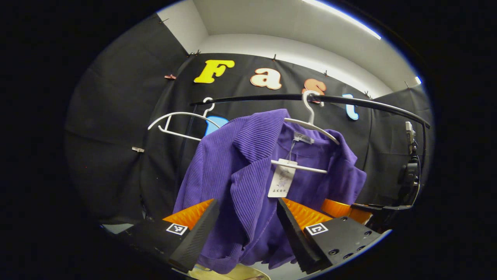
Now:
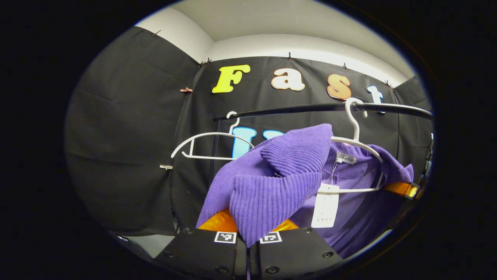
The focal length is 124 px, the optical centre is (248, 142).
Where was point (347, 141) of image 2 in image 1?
[301, 119]
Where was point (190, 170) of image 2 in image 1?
[161, 155]
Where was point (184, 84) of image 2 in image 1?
[169, 71]
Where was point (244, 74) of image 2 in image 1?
[227, 68]
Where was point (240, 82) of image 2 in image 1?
[222, 75]
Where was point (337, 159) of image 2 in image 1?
[295, 138]
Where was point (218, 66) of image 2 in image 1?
[205, 59]
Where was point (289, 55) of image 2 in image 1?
[274, 56]
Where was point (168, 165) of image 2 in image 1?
[140, 148]
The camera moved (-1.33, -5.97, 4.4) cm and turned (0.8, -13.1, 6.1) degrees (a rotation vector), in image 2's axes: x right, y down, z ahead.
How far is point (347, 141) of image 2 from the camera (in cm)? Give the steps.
In image 1: (301, 119)
Lens distortion: too large to triangulate
Depth ≈ 15.3 cm
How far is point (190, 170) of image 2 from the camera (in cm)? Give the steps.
In image 1: (161, 155)
Lens distortion: too large to triangulate
Depth ≈ 87.3 cm
